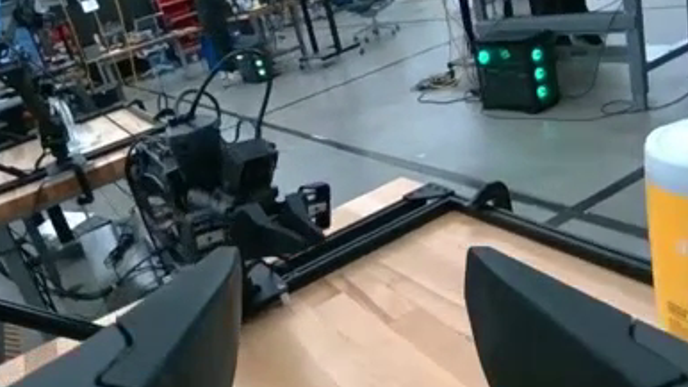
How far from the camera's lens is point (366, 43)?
6.731m

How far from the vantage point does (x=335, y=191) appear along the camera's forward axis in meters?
3.399

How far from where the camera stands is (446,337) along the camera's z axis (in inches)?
25.75

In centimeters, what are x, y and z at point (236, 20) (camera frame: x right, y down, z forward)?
(-111.3, -177.7, 582.7)

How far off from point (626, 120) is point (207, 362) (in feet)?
12.080

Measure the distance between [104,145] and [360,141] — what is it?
2343 millimetres

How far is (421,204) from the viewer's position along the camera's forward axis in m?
0.944

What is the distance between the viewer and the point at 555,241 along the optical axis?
0.763 meters

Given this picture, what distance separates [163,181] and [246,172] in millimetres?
125

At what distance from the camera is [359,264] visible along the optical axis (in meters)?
0.849

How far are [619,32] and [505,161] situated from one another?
1052 millimetres

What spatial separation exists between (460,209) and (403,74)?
4.755m

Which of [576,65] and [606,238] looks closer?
[606,238]

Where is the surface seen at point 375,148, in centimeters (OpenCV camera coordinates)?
(20.3, -30.3, 392.9)

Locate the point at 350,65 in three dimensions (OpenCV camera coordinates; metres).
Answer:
(0.059, -1.425, 6.393)

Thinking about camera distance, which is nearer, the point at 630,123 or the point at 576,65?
the point at 630,123

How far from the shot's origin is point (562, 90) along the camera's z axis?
3956mm

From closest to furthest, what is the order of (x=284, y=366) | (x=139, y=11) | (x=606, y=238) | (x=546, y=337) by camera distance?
(x=546, y=337) < (x=284, y=366) < (x=606, y=238) < (x=139, y=11)

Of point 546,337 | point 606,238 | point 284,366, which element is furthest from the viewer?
point 606,238

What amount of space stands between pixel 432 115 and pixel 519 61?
761 mm

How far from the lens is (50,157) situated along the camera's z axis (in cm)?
197.2

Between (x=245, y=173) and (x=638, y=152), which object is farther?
(x=638, y=152)

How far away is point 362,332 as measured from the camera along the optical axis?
700 millimetres
